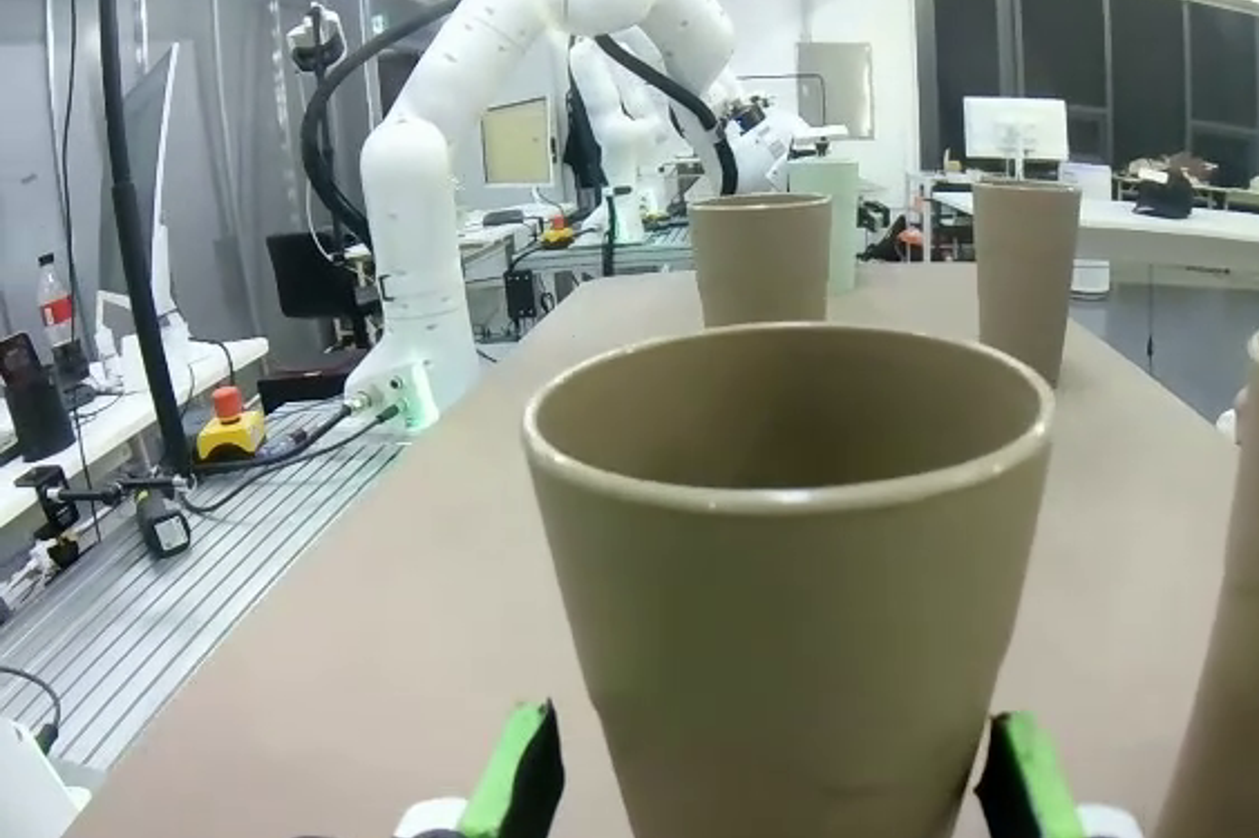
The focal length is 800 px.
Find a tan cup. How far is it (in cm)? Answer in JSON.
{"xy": [788, 510], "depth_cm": 9.4}
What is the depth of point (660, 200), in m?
2.937
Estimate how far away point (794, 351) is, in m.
0.172
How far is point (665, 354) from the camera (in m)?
0.165
